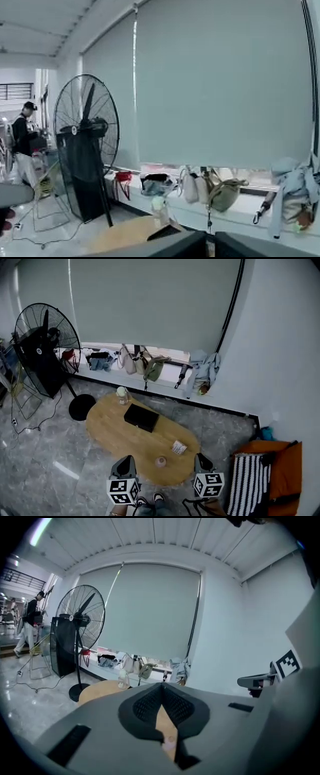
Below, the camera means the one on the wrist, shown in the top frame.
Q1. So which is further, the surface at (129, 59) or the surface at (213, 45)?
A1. The surface at (129, 59).

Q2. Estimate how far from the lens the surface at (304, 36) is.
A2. 74.4 centimeters.

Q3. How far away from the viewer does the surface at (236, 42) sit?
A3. 108.4 centimeters.

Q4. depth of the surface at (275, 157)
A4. 92.0 centimeters.

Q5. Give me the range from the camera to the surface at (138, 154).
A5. 195.0 centimeters.

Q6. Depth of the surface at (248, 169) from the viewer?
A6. 106.8 centimeters.

